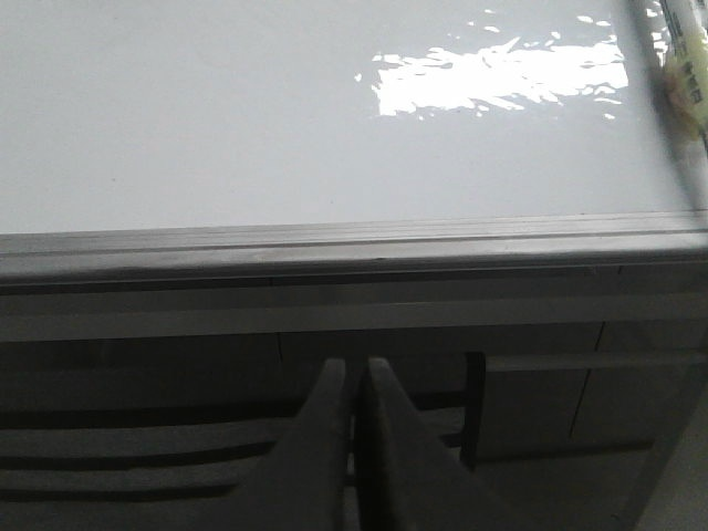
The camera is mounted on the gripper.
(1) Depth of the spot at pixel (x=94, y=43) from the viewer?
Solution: Approximately 26.0 cm.
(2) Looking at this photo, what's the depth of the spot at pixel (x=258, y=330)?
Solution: Close to 27.0 cm.
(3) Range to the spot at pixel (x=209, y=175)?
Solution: It's roughly 25.0 cm from the lens.
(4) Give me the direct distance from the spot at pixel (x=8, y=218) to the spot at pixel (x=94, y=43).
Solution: 9.0 cm or so.
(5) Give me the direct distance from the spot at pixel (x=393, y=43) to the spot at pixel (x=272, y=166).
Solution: My estimate is 8.1 cm.
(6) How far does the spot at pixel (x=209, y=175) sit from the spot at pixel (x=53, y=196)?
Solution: Roughly 7.0 cm in a straight line.
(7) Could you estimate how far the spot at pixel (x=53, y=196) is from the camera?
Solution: The camera is 24.9 cm from the spot at pixel (x=53, y=196).
